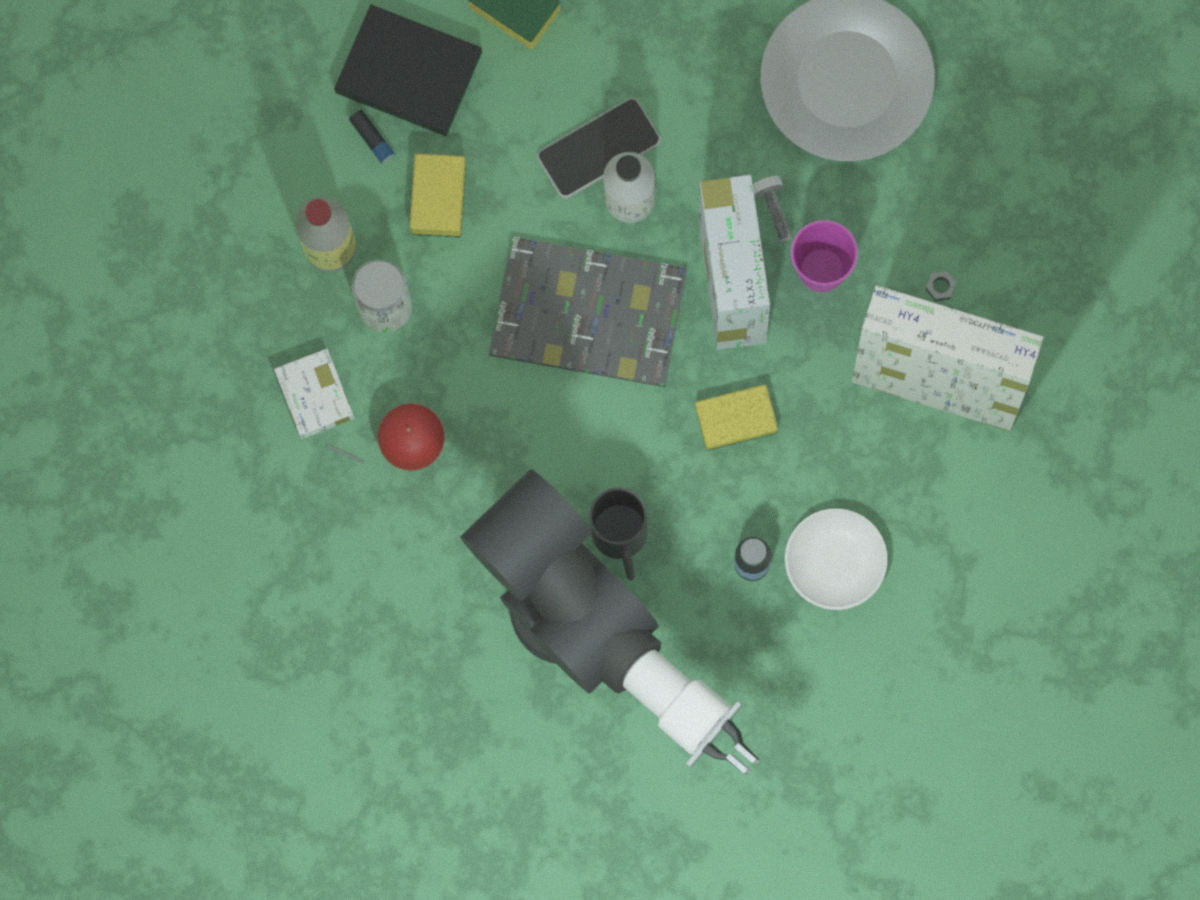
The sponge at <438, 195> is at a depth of 17.5 feet.
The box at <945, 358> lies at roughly 16.4 feet from the camera.
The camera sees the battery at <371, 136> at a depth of 17.6 feet.
